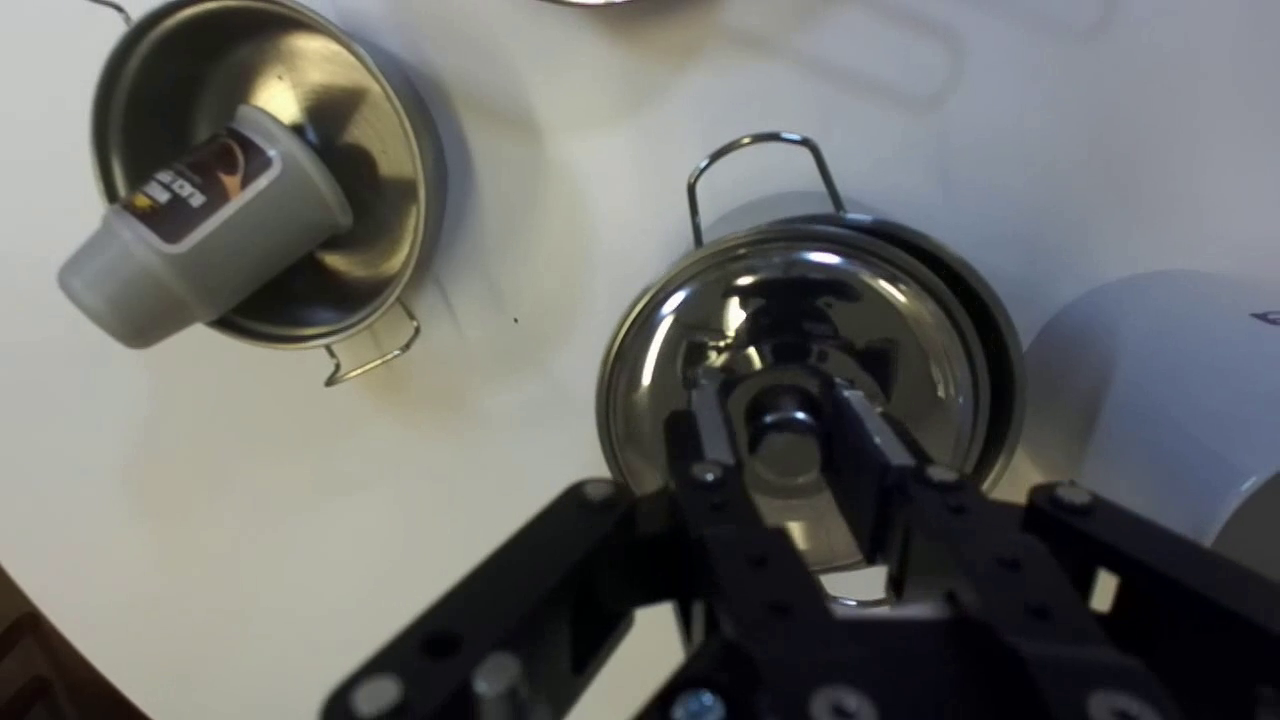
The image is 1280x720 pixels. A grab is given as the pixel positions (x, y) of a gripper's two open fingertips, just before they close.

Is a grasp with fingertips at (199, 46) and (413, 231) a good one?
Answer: No

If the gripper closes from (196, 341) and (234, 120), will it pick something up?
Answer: No

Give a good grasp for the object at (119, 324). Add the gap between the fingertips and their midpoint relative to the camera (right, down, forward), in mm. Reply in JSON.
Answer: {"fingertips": [[137, 155], [304, 291]], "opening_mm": 58, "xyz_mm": [-121, -40, 212]}

